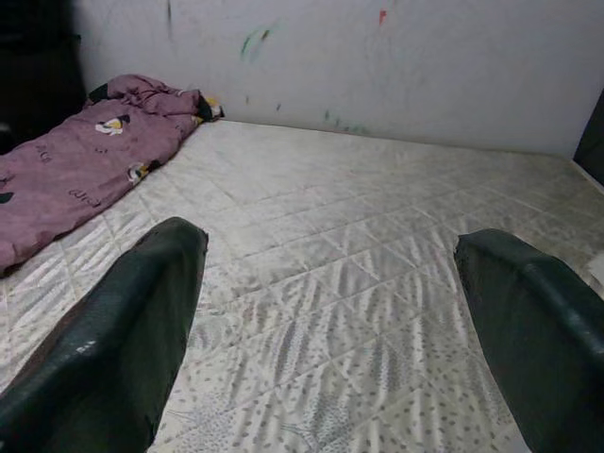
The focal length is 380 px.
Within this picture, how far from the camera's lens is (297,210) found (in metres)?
0.908

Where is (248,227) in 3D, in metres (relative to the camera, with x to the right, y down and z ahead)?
(-0.116, 0.014, 0.842)

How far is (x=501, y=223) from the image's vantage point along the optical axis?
907 millimetres

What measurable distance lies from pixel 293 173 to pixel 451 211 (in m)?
0.428

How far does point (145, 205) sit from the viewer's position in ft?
2.976

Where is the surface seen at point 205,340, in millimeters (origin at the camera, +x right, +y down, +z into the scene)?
(-147, 180, 583)

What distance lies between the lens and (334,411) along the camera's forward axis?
495 millimetres

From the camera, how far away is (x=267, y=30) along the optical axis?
1273 millimetres

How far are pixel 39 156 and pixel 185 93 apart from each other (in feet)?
1.673

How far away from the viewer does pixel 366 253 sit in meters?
0.782

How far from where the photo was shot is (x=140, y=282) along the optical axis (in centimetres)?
6.6

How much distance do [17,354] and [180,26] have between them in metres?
1.154

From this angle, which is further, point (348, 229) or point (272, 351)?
point (348, 229)

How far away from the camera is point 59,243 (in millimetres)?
773

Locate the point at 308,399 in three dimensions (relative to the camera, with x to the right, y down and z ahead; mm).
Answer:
(9, 236, 508)

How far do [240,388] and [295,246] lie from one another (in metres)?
0.330

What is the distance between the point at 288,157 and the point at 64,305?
0.724 m

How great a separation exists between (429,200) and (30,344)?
87.2cm

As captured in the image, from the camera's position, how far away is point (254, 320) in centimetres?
62.1

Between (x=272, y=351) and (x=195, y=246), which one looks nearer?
(x=195, y=246)

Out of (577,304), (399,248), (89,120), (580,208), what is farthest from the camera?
(89,120)

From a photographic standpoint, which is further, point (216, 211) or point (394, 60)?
point (394, 60)

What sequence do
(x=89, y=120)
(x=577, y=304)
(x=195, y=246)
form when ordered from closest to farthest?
(x=577, y=304)
(x=195, y=246)
(x=89, y=120)
